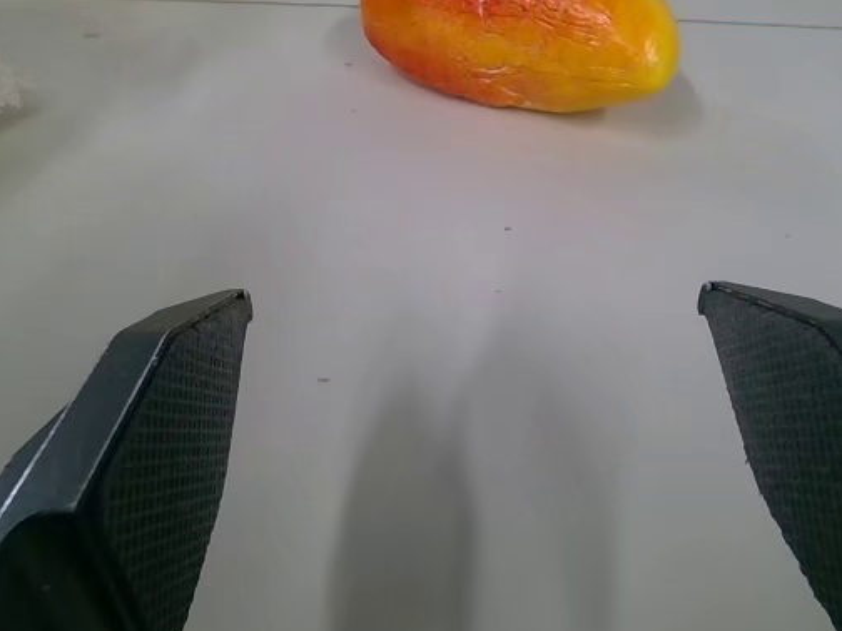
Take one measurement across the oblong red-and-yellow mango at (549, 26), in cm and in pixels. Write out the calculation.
True size ≈ 10.3 cm
Opposite edges: (363, 18), (677, 32)
Size in the image = √((677 - 363)² + (32 - 18)²) = 314 px
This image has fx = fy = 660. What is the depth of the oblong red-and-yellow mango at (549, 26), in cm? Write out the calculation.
Distance = focal length × true size / size in the image = 660 × 10.3 / 314 = 21.6 cm
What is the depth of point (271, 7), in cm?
29.6
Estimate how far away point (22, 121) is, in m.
0.23
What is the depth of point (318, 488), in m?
0.13
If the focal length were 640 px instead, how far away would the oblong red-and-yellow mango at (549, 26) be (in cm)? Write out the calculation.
Distance = focal length × true size / size in the image = 640 × 10.3 / 314 = 21.0 cm
